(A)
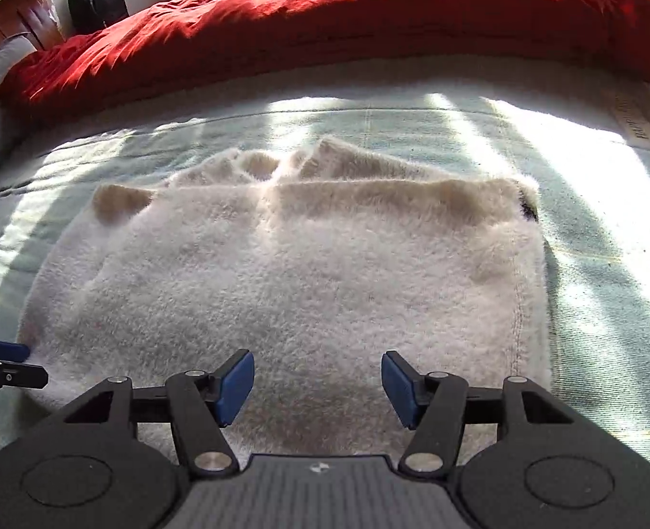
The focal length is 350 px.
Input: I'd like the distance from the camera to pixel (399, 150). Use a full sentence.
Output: From the lens, pixel (399, 150) is about 14.1 inches away.
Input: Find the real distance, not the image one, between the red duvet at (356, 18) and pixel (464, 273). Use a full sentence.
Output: Taking depth into account, the red duvet at (356, 18) and pixel (464, 273) are 18.8 inches apart.
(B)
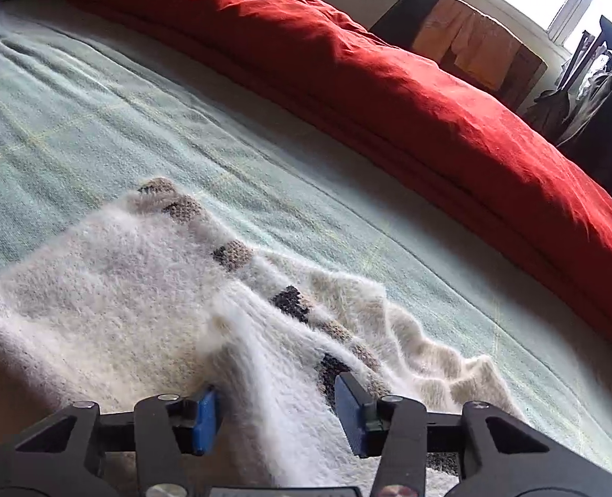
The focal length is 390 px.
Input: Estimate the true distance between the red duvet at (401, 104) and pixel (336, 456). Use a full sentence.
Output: The segment joining the red duvet at (401, 104) and pixel (336, 456) has a length of 18.9 inches.
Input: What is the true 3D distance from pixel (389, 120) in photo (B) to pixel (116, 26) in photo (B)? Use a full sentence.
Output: Measured in 3D, the distance from pixel (389, 120) in photo (B) to pixel (116, 26) in photo (B) is 20.2 inches.
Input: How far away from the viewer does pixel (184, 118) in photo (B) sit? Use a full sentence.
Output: Pixel (184, 118) in photo (B) appears at a camera distance of 16.3 inches.
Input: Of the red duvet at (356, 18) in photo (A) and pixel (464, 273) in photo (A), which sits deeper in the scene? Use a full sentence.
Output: As for the red duvet at (356, 18) in photo (A) and pixel (464, 273) in photo (A), the farther away is the red duvet at (356, 18) in photo (A).
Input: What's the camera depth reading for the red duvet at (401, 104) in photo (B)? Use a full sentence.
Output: Relative to the camera, the red duvet at (401, 104) in photo (B) sits at a depth of 20.2 inches.
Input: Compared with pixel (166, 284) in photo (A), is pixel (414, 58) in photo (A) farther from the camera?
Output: Yes
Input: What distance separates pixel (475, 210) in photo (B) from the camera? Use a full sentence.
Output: The range from the camera to pixel (475, 210) in photo (B) is 20.6 inches.
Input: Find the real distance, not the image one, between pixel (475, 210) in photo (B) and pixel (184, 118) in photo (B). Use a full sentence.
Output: The vector from pixel (475, 210) in photo (B) to pixel (184, 118) in photo (B) has a length of 15.9 inches.
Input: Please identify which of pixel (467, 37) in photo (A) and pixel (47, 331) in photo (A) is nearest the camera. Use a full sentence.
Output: Between pixel (47, 331) in photo (A) and pixel (467, 37) in photo (A), the nearer to the camera turns out to be pixel (47, 331) in photo (A).
